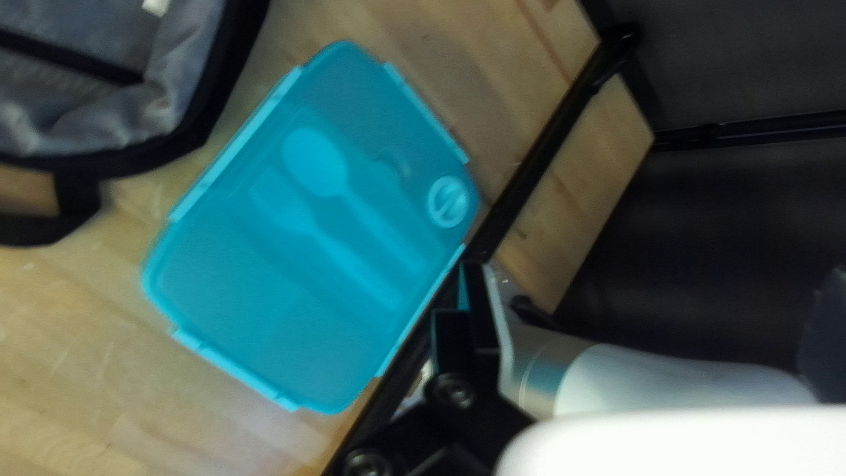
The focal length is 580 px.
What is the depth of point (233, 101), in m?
0.44
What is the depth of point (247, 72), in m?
0.44
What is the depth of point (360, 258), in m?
0.43
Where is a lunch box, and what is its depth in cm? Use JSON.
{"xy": [230, 250], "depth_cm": 37.1}
